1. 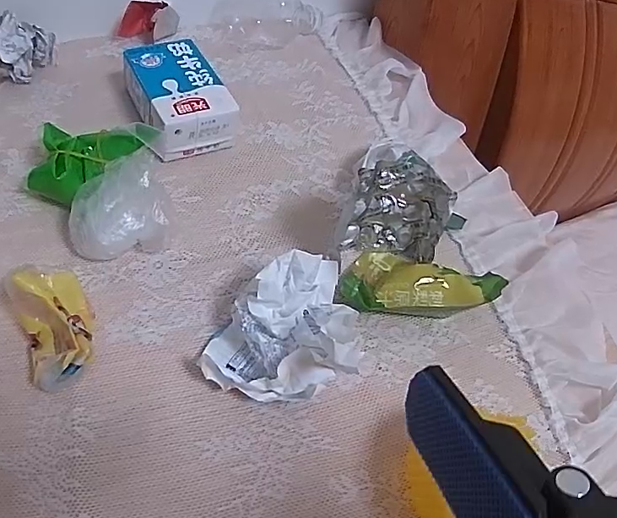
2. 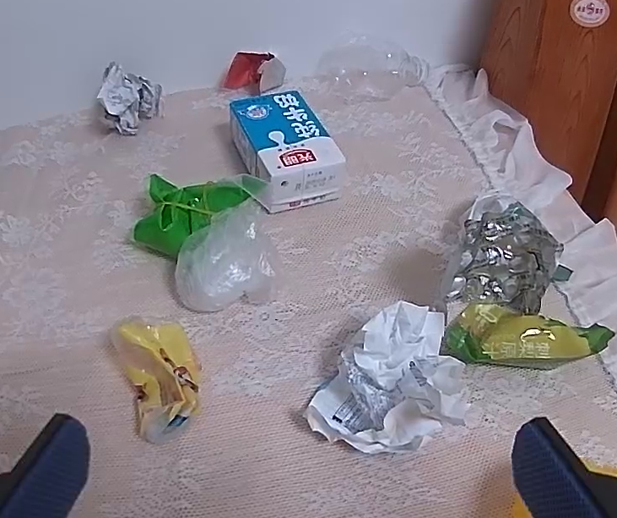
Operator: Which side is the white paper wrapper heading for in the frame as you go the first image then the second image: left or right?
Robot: right
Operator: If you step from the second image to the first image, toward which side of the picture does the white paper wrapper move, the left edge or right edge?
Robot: left edge
